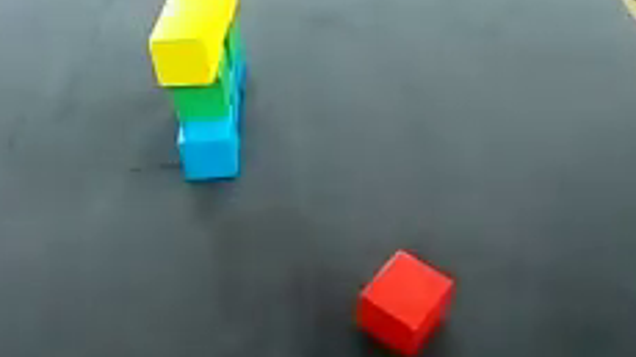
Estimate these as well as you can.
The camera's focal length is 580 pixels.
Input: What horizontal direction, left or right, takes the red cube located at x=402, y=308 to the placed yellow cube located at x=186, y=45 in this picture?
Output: left
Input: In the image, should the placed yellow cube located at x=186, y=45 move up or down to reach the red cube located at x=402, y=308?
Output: down
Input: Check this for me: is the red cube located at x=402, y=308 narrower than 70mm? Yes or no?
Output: Yes
